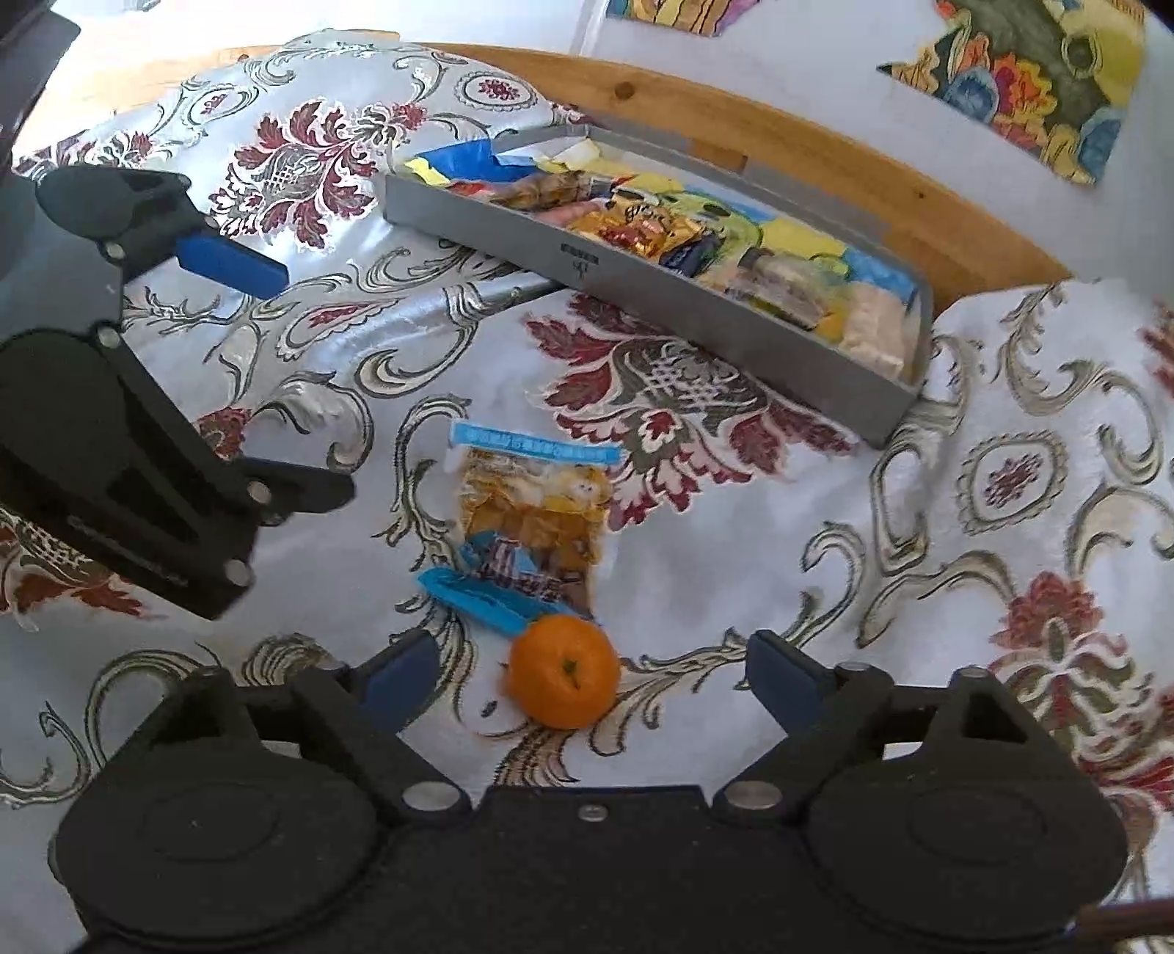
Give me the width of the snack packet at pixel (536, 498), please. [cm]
6.1
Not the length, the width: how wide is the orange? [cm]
3.6
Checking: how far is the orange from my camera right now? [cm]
16.5
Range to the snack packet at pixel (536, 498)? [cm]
22.5
